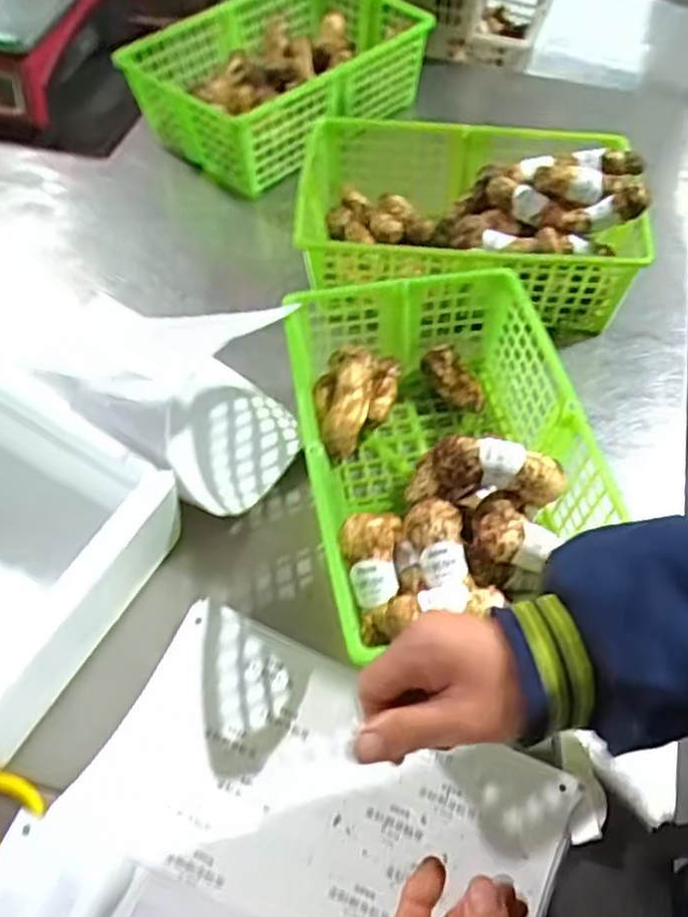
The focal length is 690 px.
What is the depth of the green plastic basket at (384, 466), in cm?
57.9
